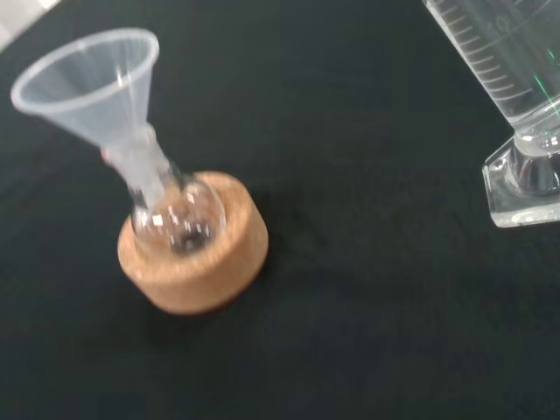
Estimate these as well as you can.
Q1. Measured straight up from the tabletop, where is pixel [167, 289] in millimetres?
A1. Approx. 24 millimeters

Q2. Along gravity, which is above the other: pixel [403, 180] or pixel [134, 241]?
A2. Pixel [134, 241]

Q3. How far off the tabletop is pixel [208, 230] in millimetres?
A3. Approx. 33 millimeters

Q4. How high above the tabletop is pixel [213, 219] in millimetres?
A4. Approx. 34 millimeters

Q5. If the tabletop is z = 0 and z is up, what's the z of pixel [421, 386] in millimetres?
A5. Approx. 0 millimeters

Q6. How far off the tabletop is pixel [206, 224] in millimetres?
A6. Approx. 34 millimeters

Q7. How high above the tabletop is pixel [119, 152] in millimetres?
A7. Approx. 93 millimeters

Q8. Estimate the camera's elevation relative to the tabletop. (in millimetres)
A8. Approx. 225 millimeters

